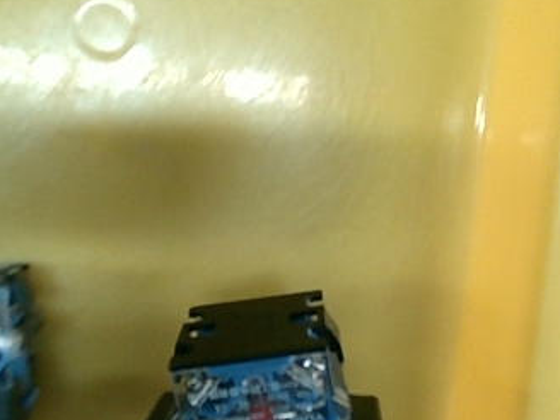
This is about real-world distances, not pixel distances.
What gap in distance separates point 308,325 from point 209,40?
3.22 inches

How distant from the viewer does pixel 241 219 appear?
0.187m

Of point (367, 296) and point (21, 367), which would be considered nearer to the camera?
point (21, 367)

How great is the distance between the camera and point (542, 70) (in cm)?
17.9

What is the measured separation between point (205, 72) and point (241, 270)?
0.184 feet

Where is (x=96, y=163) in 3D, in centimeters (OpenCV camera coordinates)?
(-4.9, -1.3, 17.8)

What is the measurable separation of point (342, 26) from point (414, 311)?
0.087 m

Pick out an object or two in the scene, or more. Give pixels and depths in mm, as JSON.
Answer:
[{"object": "blue relay", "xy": [263, 407], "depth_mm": 136}]

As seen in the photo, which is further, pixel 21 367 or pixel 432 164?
pixel 432 164

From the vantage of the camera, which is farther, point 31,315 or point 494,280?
point 494,280

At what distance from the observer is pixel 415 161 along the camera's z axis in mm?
193

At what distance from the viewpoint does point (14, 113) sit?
0.174 m

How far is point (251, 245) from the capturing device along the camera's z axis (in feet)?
0.618

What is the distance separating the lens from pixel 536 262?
181mm

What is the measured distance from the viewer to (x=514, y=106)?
0.187 m

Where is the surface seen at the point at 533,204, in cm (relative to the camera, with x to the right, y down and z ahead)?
(7.2, -0.2, 18.2)

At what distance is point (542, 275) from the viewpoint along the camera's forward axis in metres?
0.180

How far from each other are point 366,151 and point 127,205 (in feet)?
0.225
